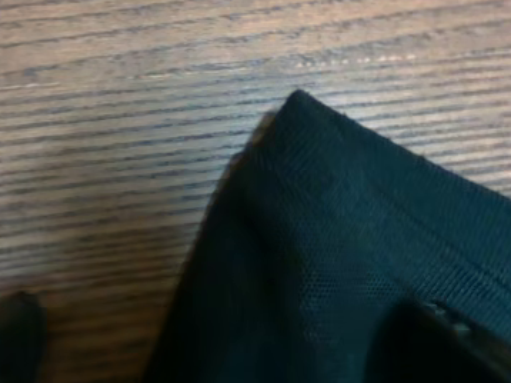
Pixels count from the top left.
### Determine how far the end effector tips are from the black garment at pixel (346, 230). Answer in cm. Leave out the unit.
3.3

